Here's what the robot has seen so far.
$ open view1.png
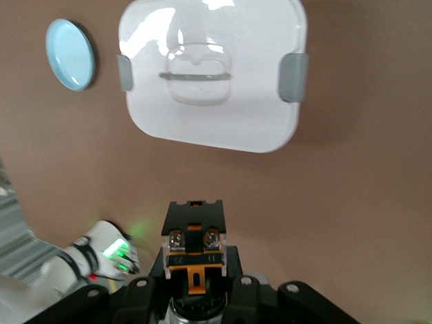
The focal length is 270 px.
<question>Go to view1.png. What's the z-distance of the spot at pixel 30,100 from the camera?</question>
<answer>96.5 centimeters</answer>
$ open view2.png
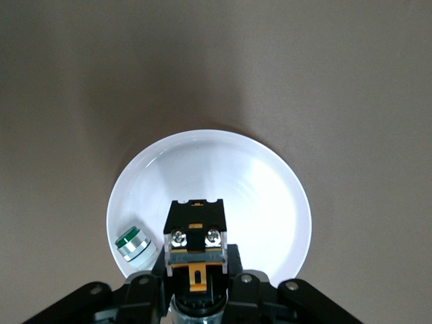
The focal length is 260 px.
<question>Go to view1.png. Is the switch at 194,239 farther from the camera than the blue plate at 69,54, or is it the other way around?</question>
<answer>The blue plate</answer>
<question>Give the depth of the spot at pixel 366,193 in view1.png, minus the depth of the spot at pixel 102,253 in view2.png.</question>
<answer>26.1 centimeters</answer>
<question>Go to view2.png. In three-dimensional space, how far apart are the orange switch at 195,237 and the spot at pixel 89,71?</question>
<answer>18.5 centimeters</answer>
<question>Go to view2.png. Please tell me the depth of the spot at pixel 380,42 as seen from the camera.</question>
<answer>21.5 centimeters</answer>
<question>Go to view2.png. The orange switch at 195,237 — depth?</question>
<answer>11.7 centimeters</answer>
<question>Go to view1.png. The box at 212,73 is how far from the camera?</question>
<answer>42.7 centimeters</answer>
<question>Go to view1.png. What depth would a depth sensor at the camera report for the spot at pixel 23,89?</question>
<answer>96.2 centimeters</answer>
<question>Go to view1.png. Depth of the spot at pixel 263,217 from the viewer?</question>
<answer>65.5 centimeters</answer>
